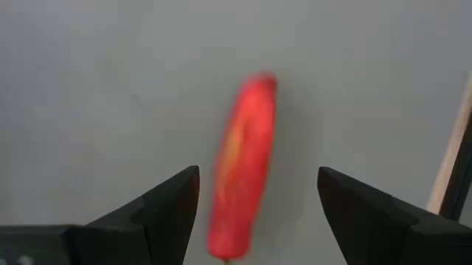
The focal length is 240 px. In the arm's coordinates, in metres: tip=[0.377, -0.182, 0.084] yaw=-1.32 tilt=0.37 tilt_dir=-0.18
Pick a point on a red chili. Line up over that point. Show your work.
Red chili: pixel (243, 165)
Spot straight below the gripper: (245, 165)
Gap right in the image: about -0.001 m
Gap up in the image: about 0.000 m
Image right, in the arm's axes = (cos(yaw), sin(yaw)) = (cos(-1.32), sin(-1.32)) = (0.248, -0.969)
Image up, in the arm's axes = (-sin(yaw), cos(yaw)) = (0.969, 0.248)
Move = gap right * image right + gap up * image up = -0.001 * (0.248, -0.969) + 0.000 * (0.969, 0.248) = (0.000, 0.001) m
Target = tip + move = (0.377, -0.182) + (0.000, 0.001) = (0.377, -0.181) m
Length of the move = sqrt(0.000^2 + 0.001^2) = 0.001 m
Lined up already (within 0.02 m)? 0.001 < 0.02, so yes
